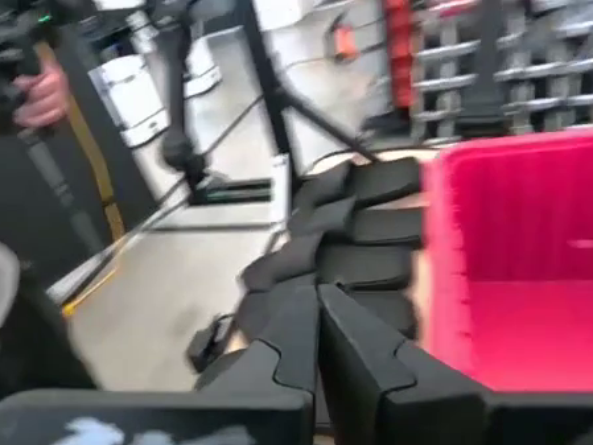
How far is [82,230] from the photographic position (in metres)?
2.76

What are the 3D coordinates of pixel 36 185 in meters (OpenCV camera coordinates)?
(-1.550, -0.220, 2.445)

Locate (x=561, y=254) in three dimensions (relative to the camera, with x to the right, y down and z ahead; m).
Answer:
(0.328, 0.040, 0.543)

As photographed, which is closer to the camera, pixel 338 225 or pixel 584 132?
pixel 584 132

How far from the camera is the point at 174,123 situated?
37.38 inches

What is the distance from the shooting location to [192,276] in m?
2.54

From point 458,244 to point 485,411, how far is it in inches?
14.70

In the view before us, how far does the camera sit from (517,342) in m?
0.50

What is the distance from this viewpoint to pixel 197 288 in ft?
7.95

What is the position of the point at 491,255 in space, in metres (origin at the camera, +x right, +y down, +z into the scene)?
(0.255, 0.044, 0.570)

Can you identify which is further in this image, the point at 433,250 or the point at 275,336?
the point at 433,250

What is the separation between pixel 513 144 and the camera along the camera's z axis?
489mm

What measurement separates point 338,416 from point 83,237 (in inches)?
120.13

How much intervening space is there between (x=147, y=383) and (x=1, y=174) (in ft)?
4.69

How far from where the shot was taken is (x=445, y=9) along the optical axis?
7.621ft

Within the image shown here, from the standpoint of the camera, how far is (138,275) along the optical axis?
270.8 centimetres

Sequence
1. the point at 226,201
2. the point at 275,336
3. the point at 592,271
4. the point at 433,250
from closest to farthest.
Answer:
the point at 275,336
the point at 433,250
the point at 592,271
the point at 226,201

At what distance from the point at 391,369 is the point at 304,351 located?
14 mm

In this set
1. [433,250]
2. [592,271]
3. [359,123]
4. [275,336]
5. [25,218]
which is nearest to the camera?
[275,336]

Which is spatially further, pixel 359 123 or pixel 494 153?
pixel 359 123

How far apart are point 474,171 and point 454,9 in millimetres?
2171

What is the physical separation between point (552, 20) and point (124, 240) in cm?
290.4

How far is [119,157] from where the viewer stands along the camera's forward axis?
2959mm
